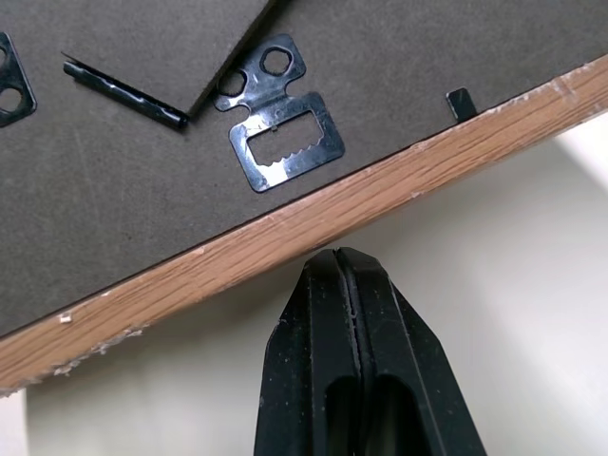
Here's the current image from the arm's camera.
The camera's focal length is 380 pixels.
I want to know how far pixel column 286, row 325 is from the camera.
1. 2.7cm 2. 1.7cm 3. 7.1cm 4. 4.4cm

3.

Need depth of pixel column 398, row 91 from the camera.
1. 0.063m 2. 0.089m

2.

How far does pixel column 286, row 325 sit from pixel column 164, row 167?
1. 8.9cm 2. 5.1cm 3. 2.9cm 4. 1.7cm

2.

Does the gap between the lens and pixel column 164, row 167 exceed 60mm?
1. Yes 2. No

1.

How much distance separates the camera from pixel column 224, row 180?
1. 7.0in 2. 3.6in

2.

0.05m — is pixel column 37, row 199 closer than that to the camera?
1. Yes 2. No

2.

